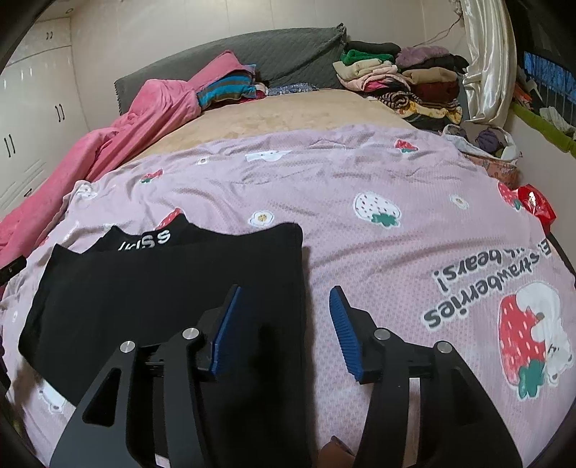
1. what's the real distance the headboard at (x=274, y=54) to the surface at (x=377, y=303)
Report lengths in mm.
1914 mm
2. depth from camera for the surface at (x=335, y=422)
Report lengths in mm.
104 mm
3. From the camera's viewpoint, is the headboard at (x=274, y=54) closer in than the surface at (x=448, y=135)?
no
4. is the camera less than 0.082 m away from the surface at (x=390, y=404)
yes
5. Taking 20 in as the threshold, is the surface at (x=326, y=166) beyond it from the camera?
no
